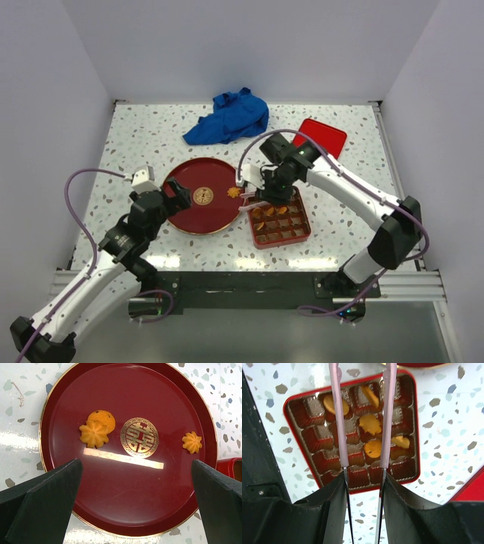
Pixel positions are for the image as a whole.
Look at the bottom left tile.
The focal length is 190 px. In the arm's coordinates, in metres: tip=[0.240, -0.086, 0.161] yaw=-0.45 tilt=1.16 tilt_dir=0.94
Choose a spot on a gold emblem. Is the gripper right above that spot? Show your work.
Gold emblem: at (139, 437)
Spot straight below the gripper: (100, 475)
Error right in the picture ≈ 0.062 m
Error up in the picture ≈ 0.065 m
Picture right, in the arm's axes = (cos(yaw), sin(yaw)) = (cos(-0.45), sin(-0.45)) = (0.900, -0.435)
Picture up, in the arm's axes = (-sin(yaw), cos(yaw)) = (0.435, 0.900)
Move = error right × picture right + error up × picture up = 0.062 × (0.900, -0.435) + 0.065 × (0.435, 0.900) = (0.084, 0.032) m
New position = tip + move = (0.240, -0.086) + (0.084, 0.032) = (0.324, -0.054) m
Distance to move = √(0.084² + 0.032²) = 0.090 m
Lined up (within 0.02 m)? 0.090 ≥ 0.02, so no
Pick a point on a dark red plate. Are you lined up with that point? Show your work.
Dark red plate: at (134, 388)
Spot straight below the gripper: (100, 475)
Error right in the picture ≈ 0.050 m
Error up in the picture ≈ 0.155 m
Picture right, in the arm's axes = (cos(yaw), sin(yaw)) = (cos(-0.45), sin(-0.45)) = (0.900, -0.435)
Picture up, in the arm's axes = (-sin(yaw), cos(yaw)) = (0.435, 0.900)
Move = error right × picture right + error up × picture up = 0.050 × (0.900, -0.435) + 0.155 × (0.435, 0.900) = (0.112, 0.118) m
New position = tip + move = (0.240, -0.086) + (0.112, 0.118) = (0.352, 0.032) m
Distance to move = √(0.112² + 0.118²) = 0.163 m
Lined up (within 0.02 m)? 0.163 ≥ 0.02, so no
